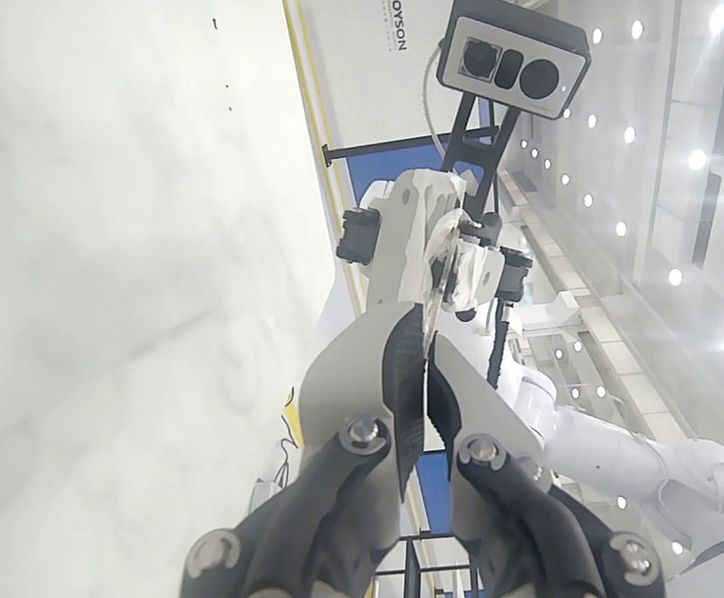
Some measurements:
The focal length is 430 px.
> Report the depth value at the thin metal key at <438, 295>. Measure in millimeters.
Around 138 mm.
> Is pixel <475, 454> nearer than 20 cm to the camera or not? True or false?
True.
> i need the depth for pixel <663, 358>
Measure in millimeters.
Around 4751 mm.
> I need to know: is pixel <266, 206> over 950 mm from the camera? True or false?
False.
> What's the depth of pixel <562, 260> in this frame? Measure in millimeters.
Around 6390 mm.
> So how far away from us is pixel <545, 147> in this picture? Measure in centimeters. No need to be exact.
Around 686 cm.
